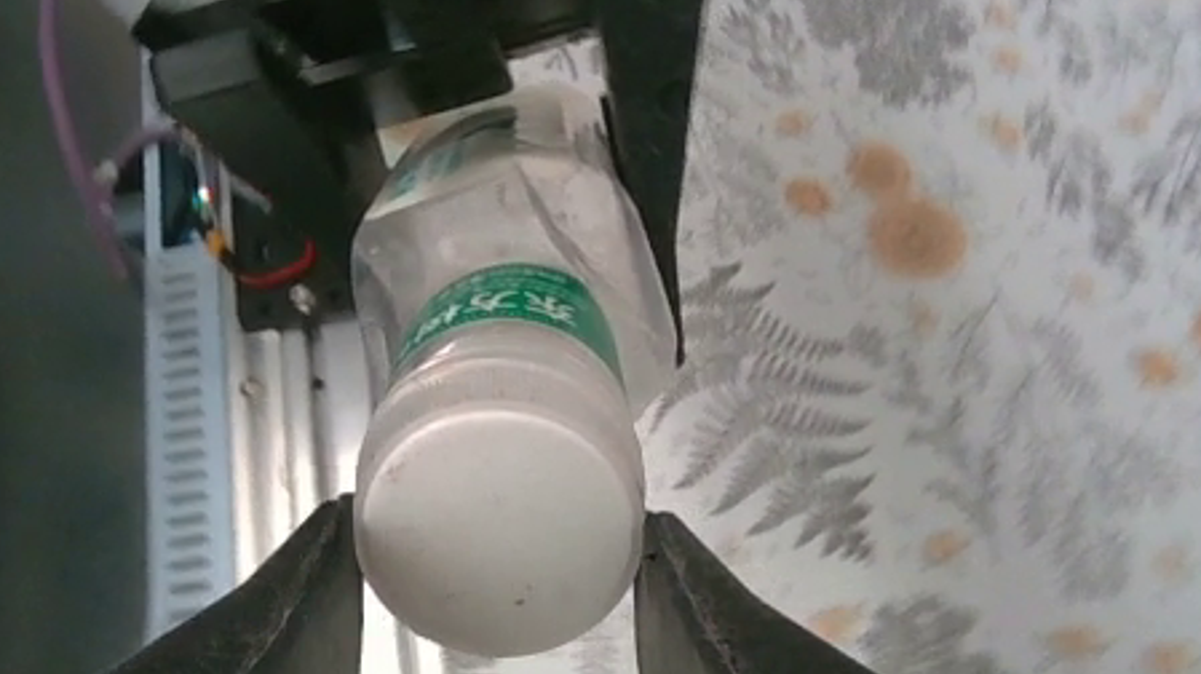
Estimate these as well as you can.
how wide the white cap is? Tell me briefly. -> In reality, the white cap is 36 mm wide.
I'd like the distance from the camera to the bottle. Tell me briefly. -> Seen from the camera, the bottle lies at a depth of 157 mm.
Estimate how far the white cap at <498, 509> lies from the bottle at <517, 322> in the physical scene. Tell me briefly. -> The estimated distance from the white cap at <498, 509> to the bottle at <517, 322> is 34 mm.
